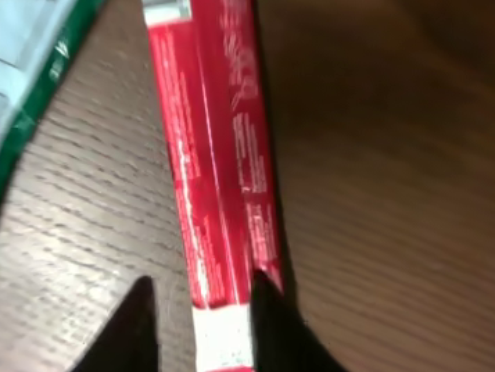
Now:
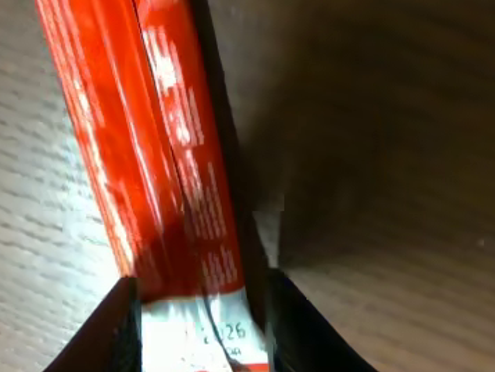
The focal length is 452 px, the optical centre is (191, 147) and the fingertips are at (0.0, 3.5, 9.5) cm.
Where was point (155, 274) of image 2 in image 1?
[221, 286]
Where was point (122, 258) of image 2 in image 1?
[197, 274]
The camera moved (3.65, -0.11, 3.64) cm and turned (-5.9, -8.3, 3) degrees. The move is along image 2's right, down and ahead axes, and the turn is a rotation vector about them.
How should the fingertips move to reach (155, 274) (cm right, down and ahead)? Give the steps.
In image 1: (221, 286)
Lens distortion: small
With the camera's turn undone = (221, 286) rotated by (5.9, 8.3, -3) degrees = (292, 235)
Disparity in x = 292 − 155 = 137 px
Pixels from centre = 292 − 191 = 101 px
Depth = (focal length × move right − pixels from centre × move ahead) ÷ disparity = (452 × 3.65 − 101 × 3.64) ÷ 137 = (1649.8 − 367.64) ÷ 137 = 1282.16 ÷ 137 = 9.4 cm
Right of the camera = (x − centre x) × depth ÷ focal length = (155 − 191) × 9.4 ÷ 452 = -0.7 cm
Down from the camera = (y − centre y) × depth ÷ focal length = (274 − 147) × 9.4 ÷ 452 = 2.6 cm
Offset = (right, down, depth) − fingertips = (-0.7, 2.6, 9.4) − (0.0, 3.5, 9.5) = (-0.7, -0.9, -0.1) cm
If I closed now, would that point be between the fingertips? yes
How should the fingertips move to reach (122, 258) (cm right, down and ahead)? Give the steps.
In image 1: (197, 274)
Lens distortion: small
With the camera's turn undone = (197, 274) rotated by (5.9, 8.3, -3) degrees = (268, 224)
Disparity in x = 268 − 122 = 146 px
Pixels from centre = 268 − 191 = 77 px
Depth = (focal length × move right − pixels from centre × move ahead) ÷ disparity = (452 × 3.65 − 77 × 3.64) ÷ 146 = (1649.8 − 280.28) ÷ 146 = 1369.52 ÷ 146 = 9.4 cm
Right of the camera = (x − centre x) × depth ÷ focal length = (122 − 191) × 9.4 ÷ 452 = -1.4 cm
Down from the camera = (y − centre y) × depth ÷ focal length = (258 − 147) × 9.4 ÷ 452 = 2.3 cm
Offset = (right, down, depth) − fingertips = (-1.4, 2.3, 9.4) − (0.0, 3.5, 9.5) = (-1.4, -1.2, -0.1) cm
If I closed now, would that point be between the fingertips? maybe
